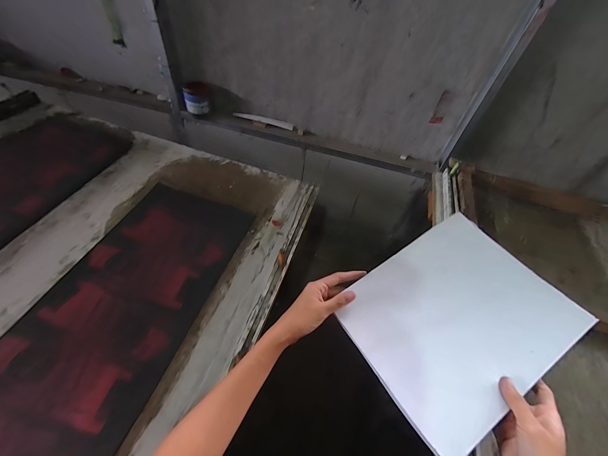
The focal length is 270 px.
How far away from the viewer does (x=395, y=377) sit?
334mm

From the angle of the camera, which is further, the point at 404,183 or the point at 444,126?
the point at 404,183

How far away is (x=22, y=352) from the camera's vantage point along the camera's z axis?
18.37 inches

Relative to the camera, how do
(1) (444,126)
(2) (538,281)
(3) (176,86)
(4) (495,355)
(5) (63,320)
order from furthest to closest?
(3) (176,86), (1) (444,126), (5) (63,320), (2) (538,281), (4) (495,355)

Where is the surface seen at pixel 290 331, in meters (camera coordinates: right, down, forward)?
(-0.017, 0.134, 0.348)

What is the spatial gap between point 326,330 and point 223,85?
1063 millimetres

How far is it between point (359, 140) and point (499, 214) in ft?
2.131

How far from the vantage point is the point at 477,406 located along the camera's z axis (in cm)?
30.3

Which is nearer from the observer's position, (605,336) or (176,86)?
(605,336)

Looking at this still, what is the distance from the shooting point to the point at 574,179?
1.067m

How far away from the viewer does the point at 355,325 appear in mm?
366

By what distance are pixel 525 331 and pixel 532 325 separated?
0.013 meters

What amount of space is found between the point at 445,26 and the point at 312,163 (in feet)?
2.237

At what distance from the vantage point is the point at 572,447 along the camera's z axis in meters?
0.423

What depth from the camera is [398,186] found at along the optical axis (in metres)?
1.265

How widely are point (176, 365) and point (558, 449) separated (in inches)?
21.04

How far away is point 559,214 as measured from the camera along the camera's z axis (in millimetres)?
756

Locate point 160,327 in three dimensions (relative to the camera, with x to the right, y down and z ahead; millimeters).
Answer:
(-274, 190, 523)

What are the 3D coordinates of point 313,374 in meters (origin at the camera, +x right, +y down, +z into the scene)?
(0.021, 0.319, 0.584)

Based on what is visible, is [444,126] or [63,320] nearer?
[63,320]

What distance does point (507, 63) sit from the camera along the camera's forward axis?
0.815 meters

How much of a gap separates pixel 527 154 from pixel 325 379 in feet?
3.854

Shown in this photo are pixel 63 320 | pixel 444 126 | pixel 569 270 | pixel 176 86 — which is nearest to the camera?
pixel 63 320
